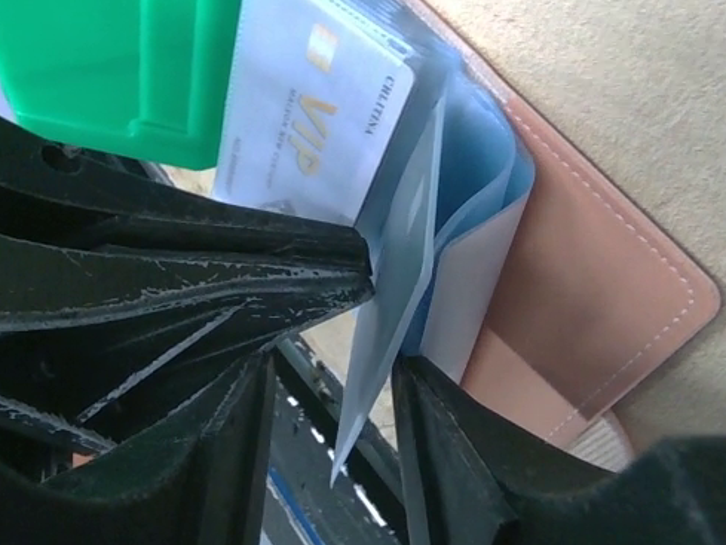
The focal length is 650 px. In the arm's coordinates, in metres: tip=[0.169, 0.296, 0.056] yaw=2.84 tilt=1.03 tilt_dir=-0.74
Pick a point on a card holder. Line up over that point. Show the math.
Card holder: pixel (605, 296)
Going straight down, the gripper lands at: (377, 320)
Error right in the image ≈ 0.038 m
Error up in the image ≈ 0.016 m
Image right, in the arm's axes = (cos(yaw), sin(yaw)) = (cos(2.84), sin(2.84)) = (-0.955, 0.297)
Image up, in the arm's axes = (-sin(yaw), cos(yaw)) = (-0.297, -0.955)
Move = error right · image right + error up · image up = 0.038 · (-0.955, 0.297) + 0.016 · (-0.297, -0.955) = (-0.041, -0.004) m
New position = tip + move = (0.169, 0.296) + (-0.041, -0.004) = (0.128, 0.292) m
Distance to move = √((-0.041)² + (-0.004)²) = 0.041 m
Already lined up (within 0.02 m)? 0.041 ≥ 0.02, so no
